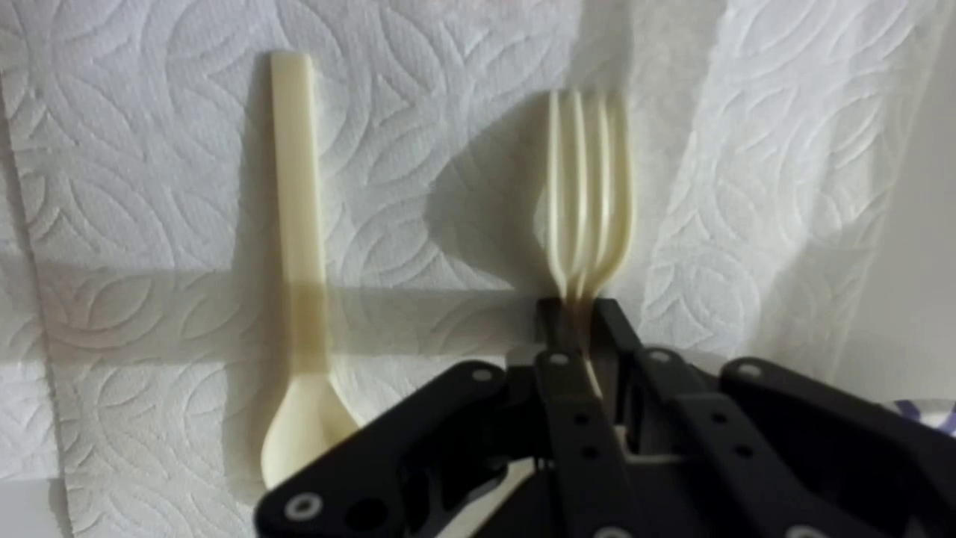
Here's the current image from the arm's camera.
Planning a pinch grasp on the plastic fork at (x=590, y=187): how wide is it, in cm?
2.5 cm
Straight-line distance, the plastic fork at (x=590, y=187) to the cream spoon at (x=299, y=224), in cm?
8.2 cm
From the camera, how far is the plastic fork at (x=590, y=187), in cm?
15.4 cm
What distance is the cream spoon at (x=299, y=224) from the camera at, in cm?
15.2 cm
